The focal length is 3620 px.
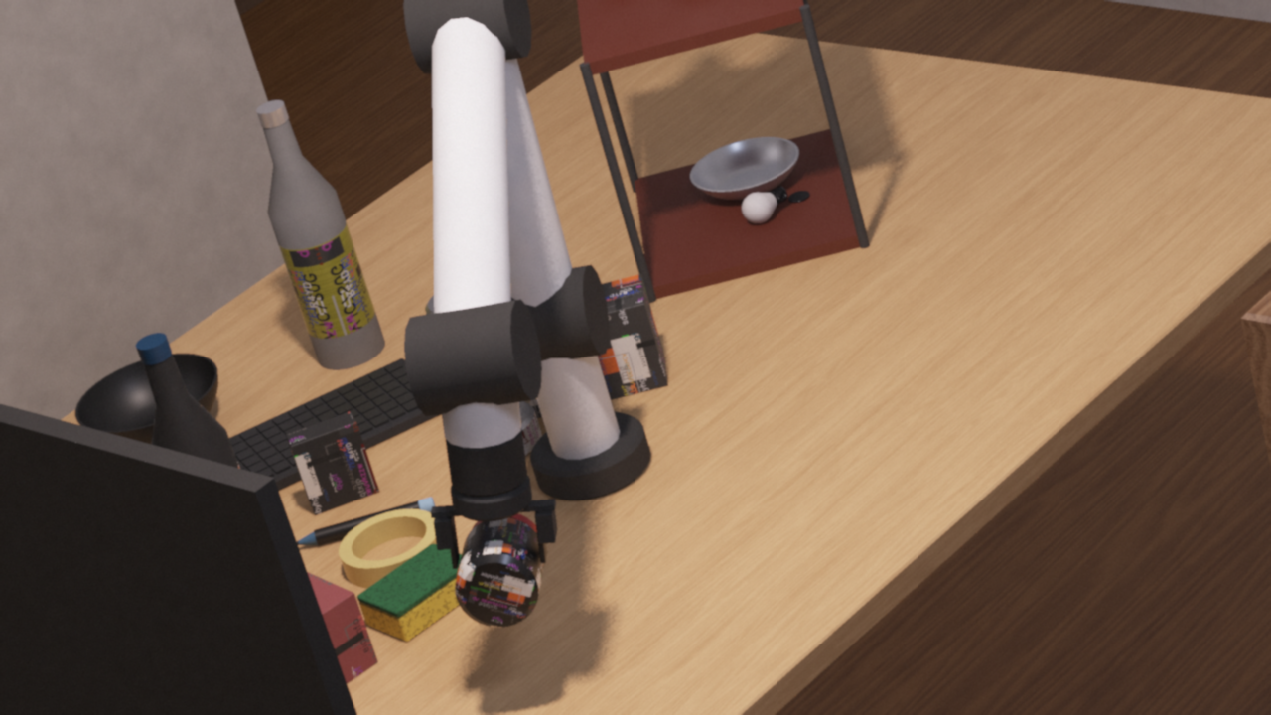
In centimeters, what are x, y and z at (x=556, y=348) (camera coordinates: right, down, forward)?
(-7.5, -0.9, 345.6)

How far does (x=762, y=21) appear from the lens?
3.71 meters

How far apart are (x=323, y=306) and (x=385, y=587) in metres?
0.54

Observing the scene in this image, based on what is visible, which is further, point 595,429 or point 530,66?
point 530,66

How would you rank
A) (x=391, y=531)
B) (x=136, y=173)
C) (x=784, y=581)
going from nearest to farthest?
(x=784, y=581) → (x=391, y=531) → (x=136, y=173)

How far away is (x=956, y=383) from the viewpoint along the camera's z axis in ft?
11.61

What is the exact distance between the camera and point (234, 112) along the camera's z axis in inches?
212.08

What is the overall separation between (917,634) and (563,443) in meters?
1.43

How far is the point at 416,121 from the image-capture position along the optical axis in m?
6.75

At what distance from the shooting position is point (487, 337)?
10.108 ft

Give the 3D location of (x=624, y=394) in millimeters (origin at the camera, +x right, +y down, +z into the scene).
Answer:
(-12, 38, 3684)

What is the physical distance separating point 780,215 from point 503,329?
2.921 feet

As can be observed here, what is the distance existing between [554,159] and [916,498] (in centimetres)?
99.3

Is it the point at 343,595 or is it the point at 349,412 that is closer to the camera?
the point at 343,595

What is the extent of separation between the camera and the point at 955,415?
137.24 inches

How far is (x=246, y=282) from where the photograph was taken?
545.6cm

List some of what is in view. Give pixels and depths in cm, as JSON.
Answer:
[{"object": "bulb", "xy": [763, 205], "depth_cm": 389.5}, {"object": "bowl", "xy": [745, 167], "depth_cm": 403.1}]

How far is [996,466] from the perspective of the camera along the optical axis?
338.6cm
